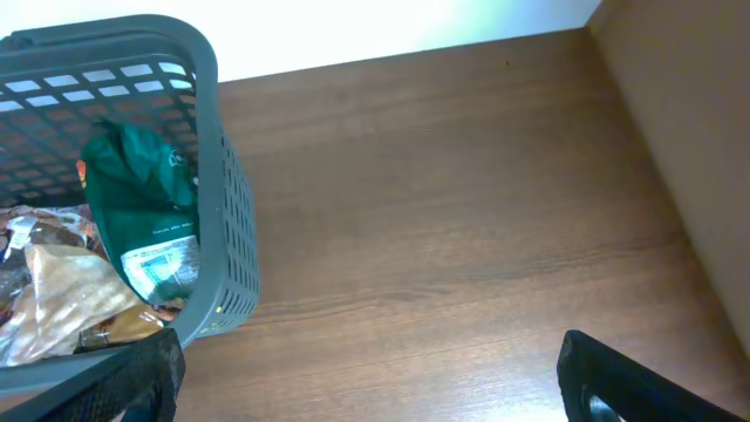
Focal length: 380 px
- how far is the green bag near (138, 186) off the gripper centerline, left or right? Answer in millimetres.
- 207 millimetres left
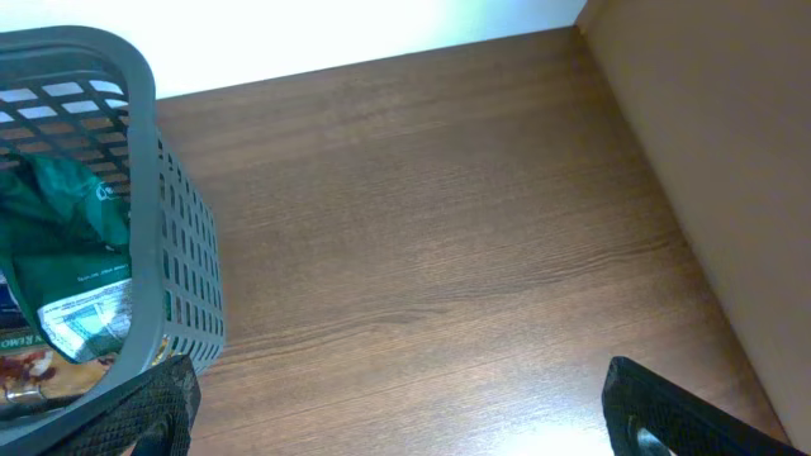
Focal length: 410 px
- how far is the green bag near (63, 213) off the gripper centerline, left or right? Answer in millimetres.
- 258 millimetres left
